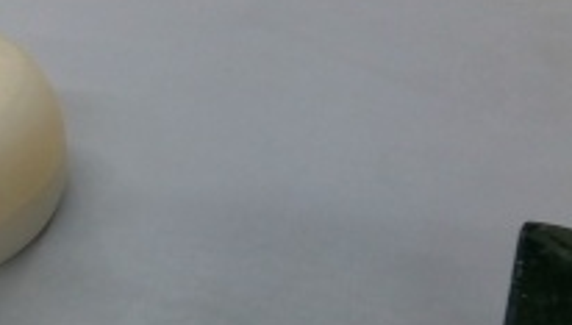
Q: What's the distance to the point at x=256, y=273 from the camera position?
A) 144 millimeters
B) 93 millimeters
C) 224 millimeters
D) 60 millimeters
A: A) 144 millimeters
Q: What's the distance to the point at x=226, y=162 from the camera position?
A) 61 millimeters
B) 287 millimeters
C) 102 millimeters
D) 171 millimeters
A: D) 171 millimeters
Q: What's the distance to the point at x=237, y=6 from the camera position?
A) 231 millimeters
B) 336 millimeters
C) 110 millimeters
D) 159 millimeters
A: A) 231 millimeters
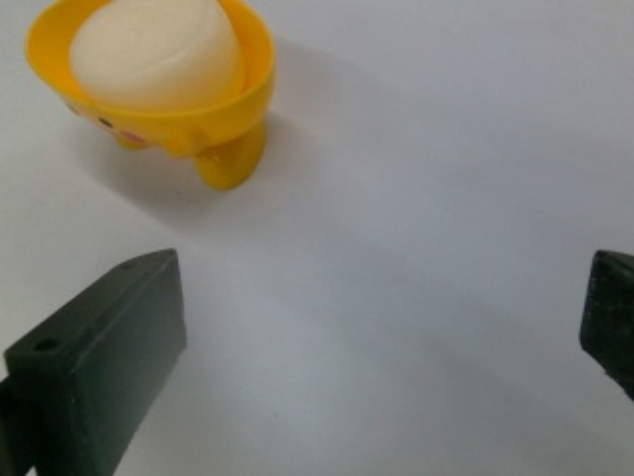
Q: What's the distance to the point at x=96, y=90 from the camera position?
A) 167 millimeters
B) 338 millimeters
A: A) 167 millimeters
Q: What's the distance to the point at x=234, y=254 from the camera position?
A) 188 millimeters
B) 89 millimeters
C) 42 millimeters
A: A) 188 millimeters
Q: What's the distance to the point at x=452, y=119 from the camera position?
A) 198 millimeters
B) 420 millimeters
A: A) 198 millimeters
